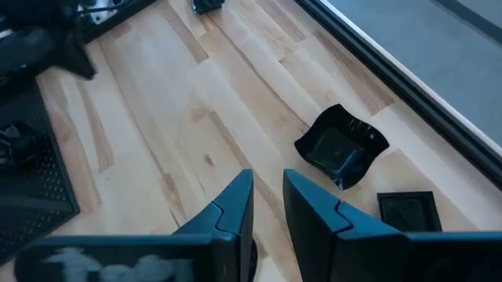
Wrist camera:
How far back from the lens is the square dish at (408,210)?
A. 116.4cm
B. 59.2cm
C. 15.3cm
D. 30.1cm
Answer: D.
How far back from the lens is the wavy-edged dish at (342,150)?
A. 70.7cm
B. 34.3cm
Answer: B.
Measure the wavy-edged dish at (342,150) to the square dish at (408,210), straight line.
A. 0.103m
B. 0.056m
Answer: A.
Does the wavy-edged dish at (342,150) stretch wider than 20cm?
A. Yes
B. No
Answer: B.
